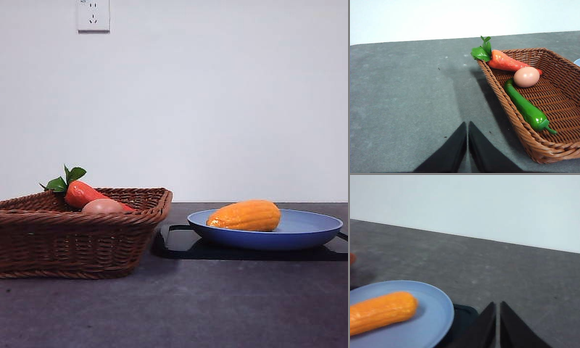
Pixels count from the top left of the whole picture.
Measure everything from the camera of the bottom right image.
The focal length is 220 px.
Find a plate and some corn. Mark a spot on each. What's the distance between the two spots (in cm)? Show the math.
Plate: pixel (429, 324), depth ≈ 36.0 cm
Corn: pixel (374, 313), depth ≈ 32.8 cm
Offset in the image plane ≈ 7.6 cm
Depth offset = 36.0 - 32.8 = 3.2 cm
Total distance = sqrt(offset in the image plane^2 + depth offset^2) = sqrt(7.6^2 + 3.2^2) = 8.2 cm
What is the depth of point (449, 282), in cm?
50.4
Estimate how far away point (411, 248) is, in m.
0.641
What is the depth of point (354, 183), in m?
0.747
